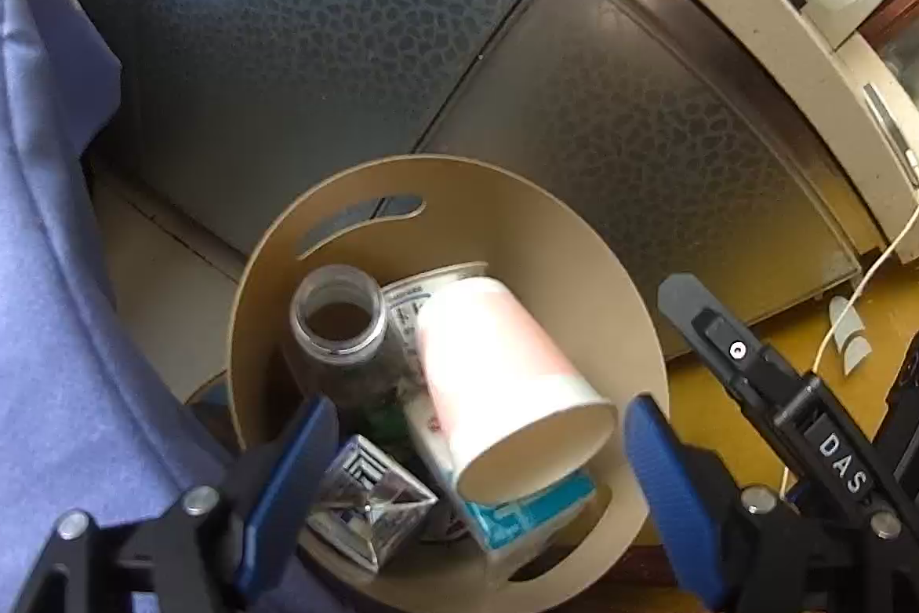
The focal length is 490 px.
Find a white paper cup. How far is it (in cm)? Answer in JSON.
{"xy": [521, 418], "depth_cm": 16.2}
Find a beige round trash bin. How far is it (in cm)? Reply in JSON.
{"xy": [477, 213], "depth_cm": 26.7}
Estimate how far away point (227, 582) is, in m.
0.06
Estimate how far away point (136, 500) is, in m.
0.08
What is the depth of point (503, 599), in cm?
17.2
